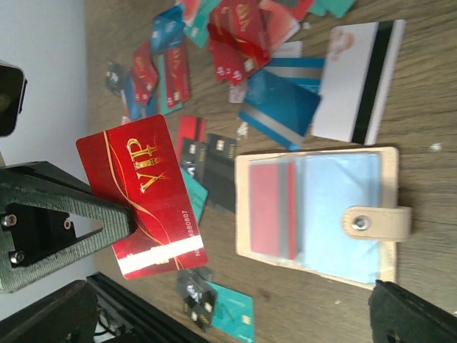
Q1. Horizontally in the image, which side of the black VIP card at (194,151) is the gripper on?
A1. right

Q2. For a robot that picked up the black VIP card at (194,151), which way would it carry it to reach the blue card at (279,107), left or right in the frame?
A2. right

Q3. With the teal card at (233,311) as the goal, is the required motion of the red card at (129,160) to the left or to the right in the image?
A3. right

Q4. Would you say the red card at (129,160) is closer to the viewer than the black VIP card at (194,151), or farther from the viewer?
A4. closer

Q5. do the fingertips undershoot the blue card at (279,107) when the gripper goes 10 cm forward? (yes/no)
A5. yes

Q6. Would the gripper fingertips undershoot the teal card at (233,311) given a forward move of 33 cm? (yes/no)
A6. no

Q7. When the teal card at (233,311) is moved to the blue card at (279,107), is the motion up or down in the image?
A7. up

Q8. To place the blue card at (279,107) at the red card at (129,160), would a person move it down or up in the picture?
A8. down

